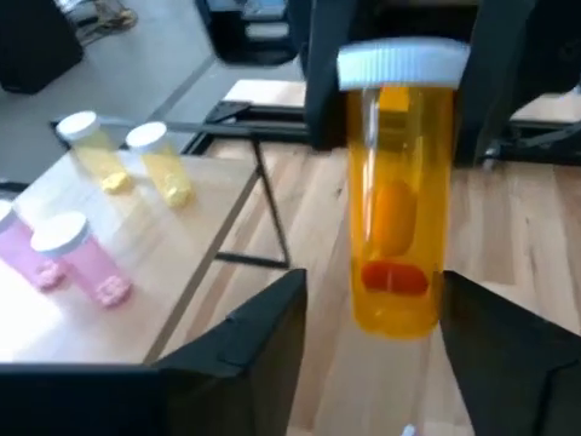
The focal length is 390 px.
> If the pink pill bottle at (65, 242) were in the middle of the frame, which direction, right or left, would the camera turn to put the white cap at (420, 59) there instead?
right
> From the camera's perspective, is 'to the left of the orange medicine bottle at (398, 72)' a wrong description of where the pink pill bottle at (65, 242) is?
no
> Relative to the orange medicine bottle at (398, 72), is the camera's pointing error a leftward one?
yes
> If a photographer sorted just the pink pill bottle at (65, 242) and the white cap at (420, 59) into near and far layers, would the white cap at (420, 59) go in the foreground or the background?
the foreground
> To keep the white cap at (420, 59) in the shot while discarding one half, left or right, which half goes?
left
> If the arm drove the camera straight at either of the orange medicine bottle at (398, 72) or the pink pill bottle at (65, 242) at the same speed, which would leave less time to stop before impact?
the orange medicine bottle
